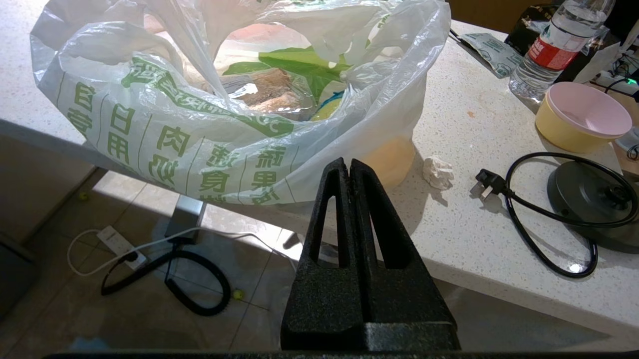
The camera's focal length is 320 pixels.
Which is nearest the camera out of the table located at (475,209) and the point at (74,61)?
The point at (74,61).
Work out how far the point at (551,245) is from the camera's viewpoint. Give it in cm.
Roughly 38 cm.
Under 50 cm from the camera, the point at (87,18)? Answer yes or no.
Yes.
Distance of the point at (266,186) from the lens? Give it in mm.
Roughly 320 mm.
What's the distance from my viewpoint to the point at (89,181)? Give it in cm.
Roughly 136 cm.
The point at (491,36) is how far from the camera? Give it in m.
Roughly 0.67 m.
